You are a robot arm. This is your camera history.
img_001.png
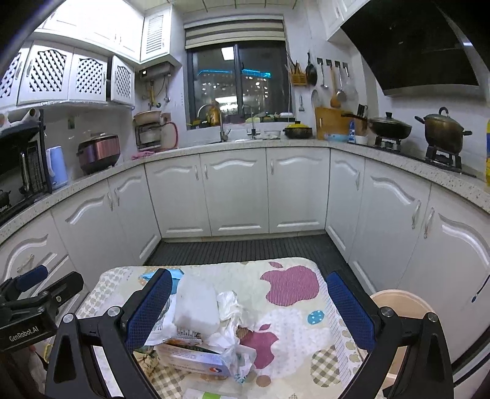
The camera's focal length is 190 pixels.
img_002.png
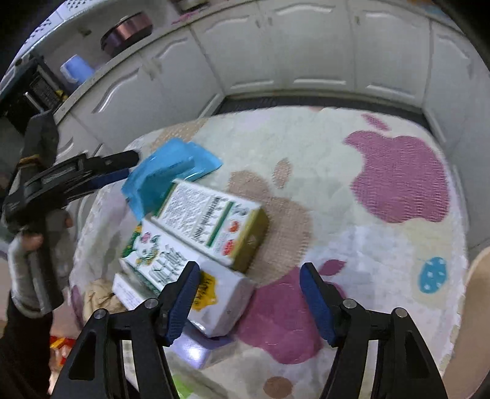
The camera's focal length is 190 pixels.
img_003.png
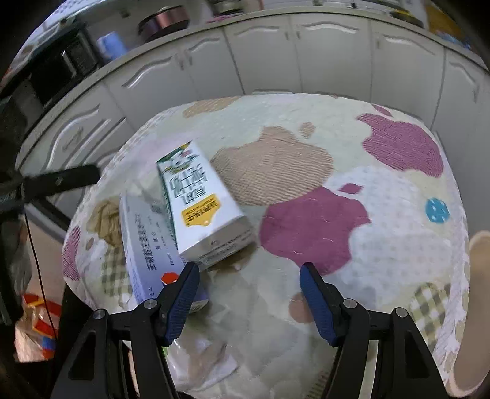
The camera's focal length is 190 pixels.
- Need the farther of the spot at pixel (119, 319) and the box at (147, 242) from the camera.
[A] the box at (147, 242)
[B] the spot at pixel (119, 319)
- [A]
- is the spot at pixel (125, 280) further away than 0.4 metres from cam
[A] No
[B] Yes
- [A]
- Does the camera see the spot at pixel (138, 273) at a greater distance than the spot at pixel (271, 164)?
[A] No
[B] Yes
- [A]
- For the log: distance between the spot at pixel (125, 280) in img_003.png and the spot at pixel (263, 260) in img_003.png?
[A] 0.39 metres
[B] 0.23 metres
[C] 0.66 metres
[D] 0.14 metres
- [D]
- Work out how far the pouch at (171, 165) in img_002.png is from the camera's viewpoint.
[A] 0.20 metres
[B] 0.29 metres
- [A]
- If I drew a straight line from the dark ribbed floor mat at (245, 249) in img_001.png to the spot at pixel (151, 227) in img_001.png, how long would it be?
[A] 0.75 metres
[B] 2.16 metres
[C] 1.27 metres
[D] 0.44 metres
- [A]
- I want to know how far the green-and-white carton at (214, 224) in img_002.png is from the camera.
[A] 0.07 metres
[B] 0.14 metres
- [B]
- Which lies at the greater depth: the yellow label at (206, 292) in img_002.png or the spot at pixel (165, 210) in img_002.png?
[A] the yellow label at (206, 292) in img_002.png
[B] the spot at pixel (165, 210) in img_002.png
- [B]
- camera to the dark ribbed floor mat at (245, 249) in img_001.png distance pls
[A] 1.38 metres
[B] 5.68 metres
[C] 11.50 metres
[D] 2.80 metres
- [A]
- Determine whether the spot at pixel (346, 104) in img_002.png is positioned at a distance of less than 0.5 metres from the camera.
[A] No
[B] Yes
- [A]
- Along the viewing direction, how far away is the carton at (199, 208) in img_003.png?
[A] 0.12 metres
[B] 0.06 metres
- [A]
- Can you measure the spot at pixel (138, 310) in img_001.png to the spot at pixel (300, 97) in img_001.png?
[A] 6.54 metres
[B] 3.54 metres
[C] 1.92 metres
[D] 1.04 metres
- [C]
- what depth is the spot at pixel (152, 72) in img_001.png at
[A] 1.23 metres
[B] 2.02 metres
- [A]
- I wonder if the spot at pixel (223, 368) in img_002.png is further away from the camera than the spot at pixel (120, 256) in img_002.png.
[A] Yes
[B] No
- [B]
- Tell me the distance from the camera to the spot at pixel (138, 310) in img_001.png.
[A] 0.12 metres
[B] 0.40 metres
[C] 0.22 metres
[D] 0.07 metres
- [D]
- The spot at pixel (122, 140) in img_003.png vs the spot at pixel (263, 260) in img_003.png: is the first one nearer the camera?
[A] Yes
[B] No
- [B]
